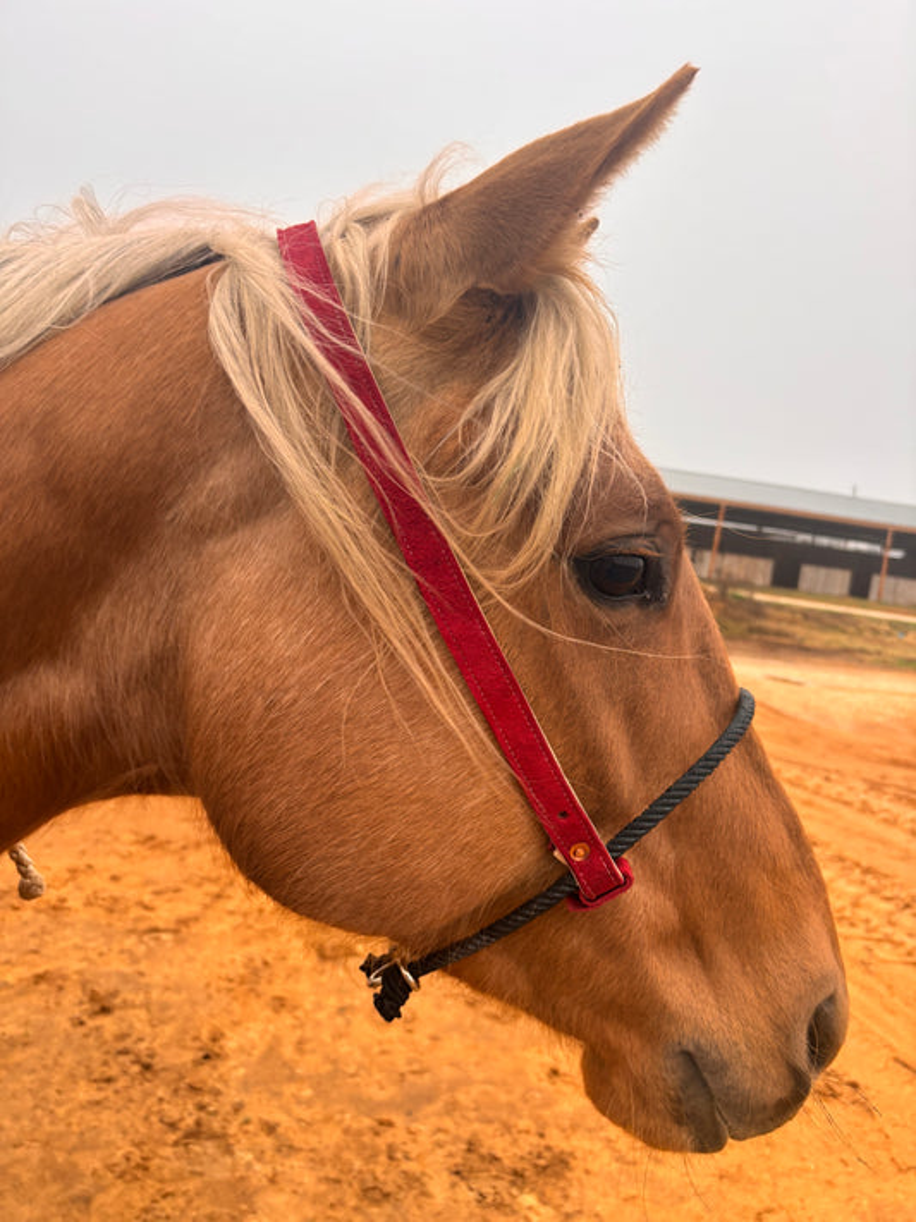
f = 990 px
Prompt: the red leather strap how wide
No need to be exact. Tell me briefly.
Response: Roughly 27 millimetres.

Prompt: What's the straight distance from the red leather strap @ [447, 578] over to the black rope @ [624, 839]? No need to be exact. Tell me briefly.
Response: Somewhere around 192 millimetres.

